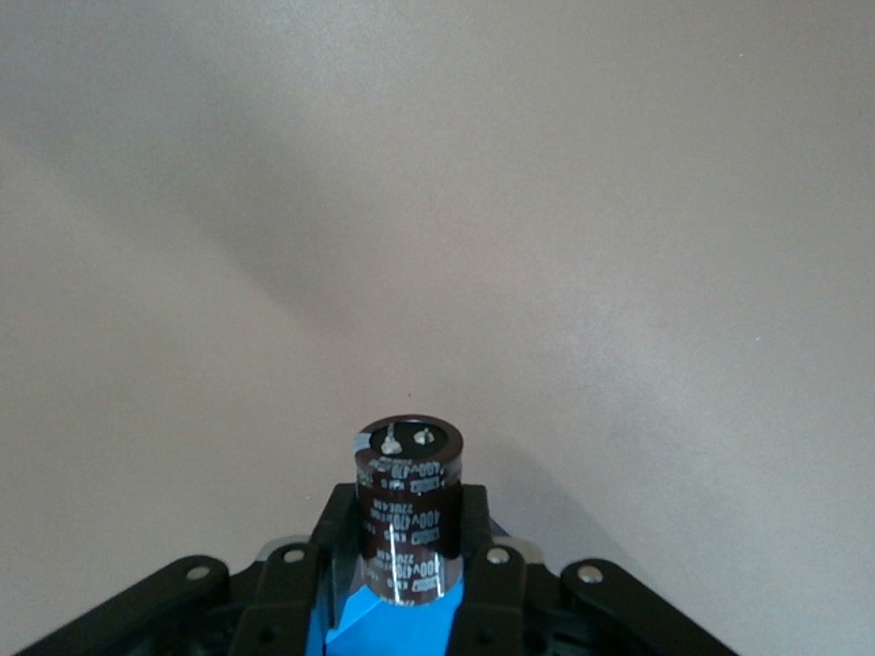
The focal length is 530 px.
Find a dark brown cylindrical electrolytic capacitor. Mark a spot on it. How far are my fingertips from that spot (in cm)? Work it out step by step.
Where the fingertips would meet: pixel (408, 534), depth ≈ 16.4 cm
Dark brown cylindrical electrolytic capacitor: pixel (408, 454), depth ≈ 13.9 cm
Ahead = object depth - fingertip depth = 13.9 - 16.4 = -2.5 cm
Right of the fingertips ≈ 0.1 cm
Down from the fingertips ≈ -3.1 cm
Straight-line distance = √(ahead² + right² + down²) = √((-2.5)² + 0.1² + (-3.1)²) = 4.0 cm
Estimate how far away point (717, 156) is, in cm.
26.5
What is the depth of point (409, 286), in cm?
28.2
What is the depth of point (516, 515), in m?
0.32
